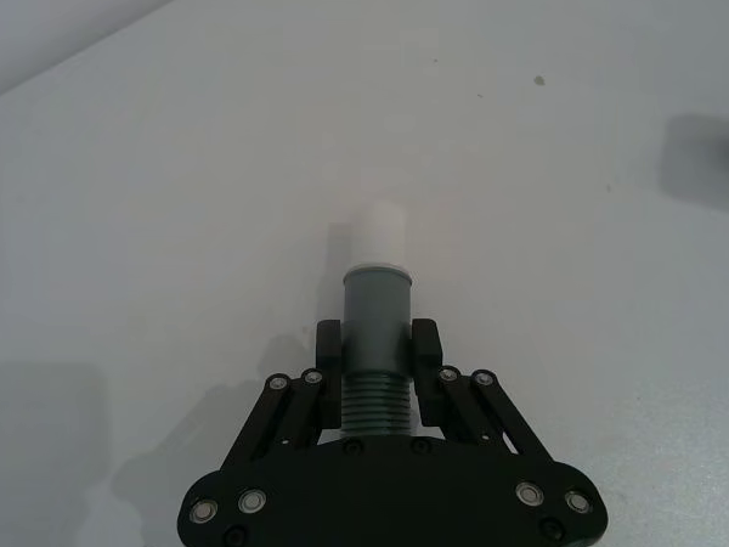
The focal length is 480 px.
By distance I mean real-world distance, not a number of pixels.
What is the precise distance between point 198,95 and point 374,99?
0.250 ft

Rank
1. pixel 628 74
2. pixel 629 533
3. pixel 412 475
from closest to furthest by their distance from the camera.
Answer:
pixel 412 475 → pixel 629 533 → pixel 628 74

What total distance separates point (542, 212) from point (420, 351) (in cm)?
8.3

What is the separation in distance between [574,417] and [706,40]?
205 mm

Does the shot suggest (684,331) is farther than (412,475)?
Yes

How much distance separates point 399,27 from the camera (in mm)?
219

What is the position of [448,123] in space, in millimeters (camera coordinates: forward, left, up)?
(199, -35, 62)

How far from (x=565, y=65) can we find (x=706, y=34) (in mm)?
83

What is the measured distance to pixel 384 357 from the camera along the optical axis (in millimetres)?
149

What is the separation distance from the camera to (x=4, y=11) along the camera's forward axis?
8.25 inches

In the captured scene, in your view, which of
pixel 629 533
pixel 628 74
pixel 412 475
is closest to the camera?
pixel 412 475

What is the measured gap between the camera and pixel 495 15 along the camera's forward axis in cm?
22.7

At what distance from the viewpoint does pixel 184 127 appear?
0.660 ft

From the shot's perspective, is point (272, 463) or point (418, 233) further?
point (418, 233)

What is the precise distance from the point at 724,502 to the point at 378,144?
17.2 centimetres

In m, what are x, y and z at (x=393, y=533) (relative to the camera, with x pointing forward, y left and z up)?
(0.083, -0.005, -0.046)

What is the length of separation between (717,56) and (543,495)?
9.61 inches

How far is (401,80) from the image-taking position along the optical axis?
0.676ft

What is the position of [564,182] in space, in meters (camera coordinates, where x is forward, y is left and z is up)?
(0.194, -0.081, 0.037)

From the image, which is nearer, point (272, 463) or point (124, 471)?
point (272, 463)

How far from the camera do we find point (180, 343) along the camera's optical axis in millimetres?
174

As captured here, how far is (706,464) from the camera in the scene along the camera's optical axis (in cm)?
15.5

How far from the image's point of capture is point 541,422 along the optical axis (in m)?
0.155
